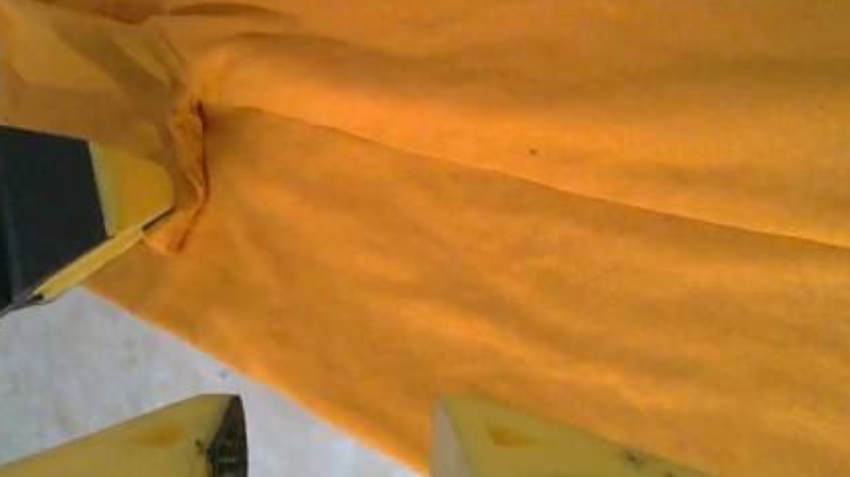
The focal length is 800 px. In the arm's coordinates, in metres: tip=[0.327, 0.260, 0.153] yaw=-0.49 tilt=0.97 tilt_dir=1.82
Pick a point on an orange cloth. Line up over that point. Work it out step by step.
Orange cloth: at (596, 140)
Going straight down, the gripper lands at: (735, 361)
Error right in the image ~ -0.029 m
Error up in the image ~ 0.057 m
Image right, in the arm's axes = (cos(yaw), sin(yaw)) = (cos(-0.49), sin(-0.49)) = (0.882, -0.471)
Image up, in the arm's axes = (-sin(yaw), cos(yaw)) = (0.471, 0.882)
Move = error right * image right + error up * image up = -0.029 * (0.882, -0.471) + 0.057 * (0.471, 0.882) = (0.001, 0.064) m
Target = tip + move = (0.327, 0.260) + (0.001, 0.064) = (0.328, 0.324) m
Distance to move = sqrt(0.001**2 + 0.064**2) = 0.064 m
Lined up before moving (within 0.02 m)? 0.064 >= 0.02, so no
